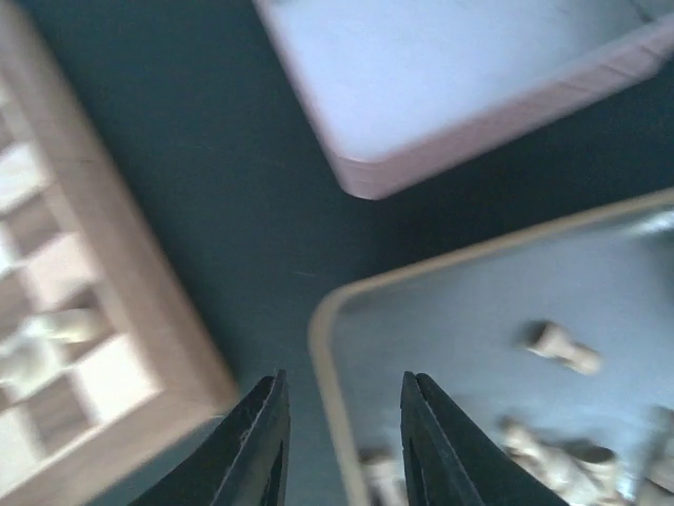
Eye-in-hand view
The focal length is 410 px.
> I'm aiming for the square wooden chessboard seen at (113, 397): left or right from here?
Hmm, left.
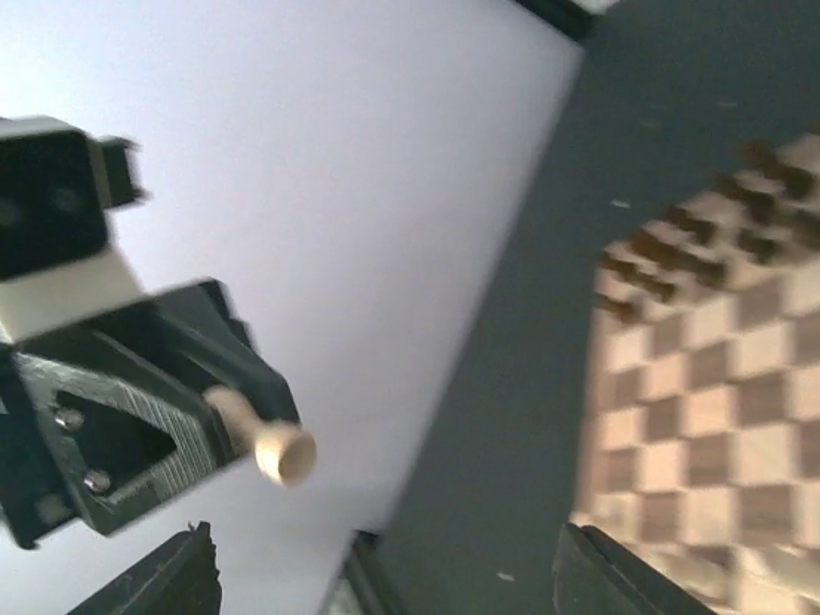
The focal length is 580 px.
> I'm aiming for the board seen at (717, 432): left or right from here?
Hmm, right.
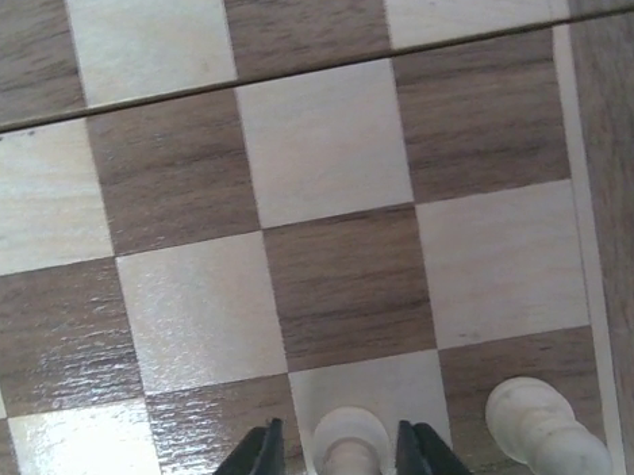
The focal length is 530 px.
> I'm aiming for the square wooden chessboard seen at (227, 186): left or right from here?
Hmm, left.
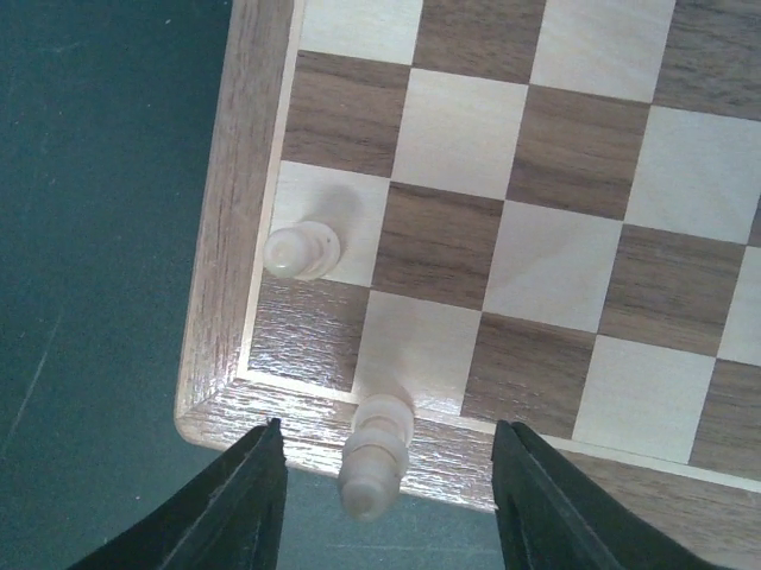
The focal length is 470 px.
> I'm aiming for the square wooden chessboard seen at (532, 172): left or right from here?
Hmm, right.
